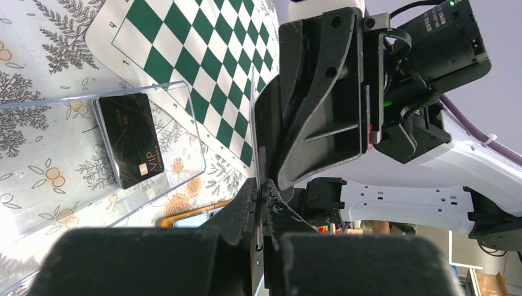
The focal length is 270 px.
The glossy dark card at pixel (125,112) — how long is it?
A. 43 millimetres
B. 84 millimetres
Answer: B
